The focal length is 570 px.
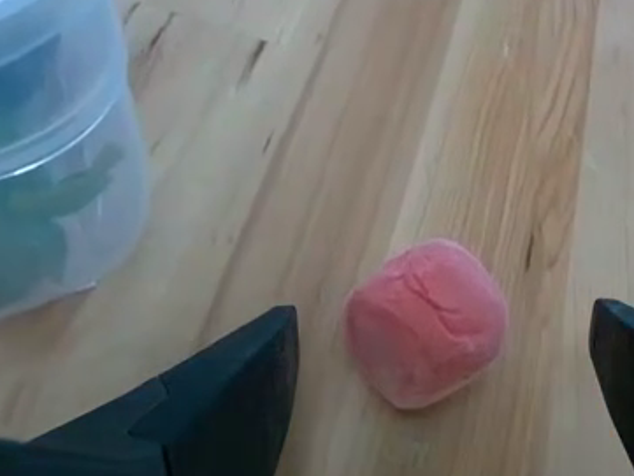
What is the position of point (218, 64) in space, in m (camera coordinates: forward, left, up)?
(0.157, 0.026, 0.047)

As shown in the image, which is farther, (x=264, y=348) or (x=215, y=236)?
(x=215, y=236)

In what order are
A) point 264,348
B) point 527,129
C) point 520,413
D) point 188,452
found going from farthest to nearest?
point 527,129, point 520,413, point 264,348, point 188,452

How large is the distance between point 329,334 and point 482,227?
0.153 feet

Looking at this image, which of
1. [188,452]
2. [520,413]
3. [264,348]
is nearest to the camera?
[188,452]

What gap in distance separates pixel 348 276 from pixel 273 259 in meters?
0.02

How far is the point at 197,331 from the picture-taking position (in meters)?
0.12

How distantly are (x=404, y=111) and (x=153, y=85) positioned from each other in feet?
0.22

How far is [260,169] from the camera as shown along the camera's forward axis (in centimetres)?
14.3

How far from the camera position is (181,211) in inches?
5.39

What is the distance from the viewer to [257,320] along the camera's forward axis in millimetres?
100

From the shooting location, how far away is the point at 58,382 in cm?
11.9

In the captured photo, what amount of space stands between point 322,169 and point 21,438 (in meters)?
0.08

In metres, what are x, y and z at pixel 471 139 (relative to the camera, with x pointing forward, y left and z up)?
(0.149, -0.042, 0.027)

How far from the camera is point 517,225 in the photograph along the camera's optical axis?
13.8cm

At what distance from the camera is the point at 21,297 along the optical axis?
12.0 centimetres

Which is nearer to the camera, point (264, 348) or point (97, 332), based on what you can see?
point (264, 348)

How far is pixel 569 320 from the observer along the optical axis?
12.7 cm

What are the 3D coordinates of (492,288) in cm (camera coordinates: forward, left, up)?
(11.3, -3.6, -1.0)

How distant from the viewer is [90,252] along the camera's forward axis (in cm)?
12.0

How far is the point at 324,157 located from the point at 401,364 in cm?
6.1

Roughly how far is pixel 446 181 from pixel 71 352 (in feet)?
0.31

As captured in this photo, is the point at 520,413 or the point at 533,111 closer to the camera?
the point at 520,413
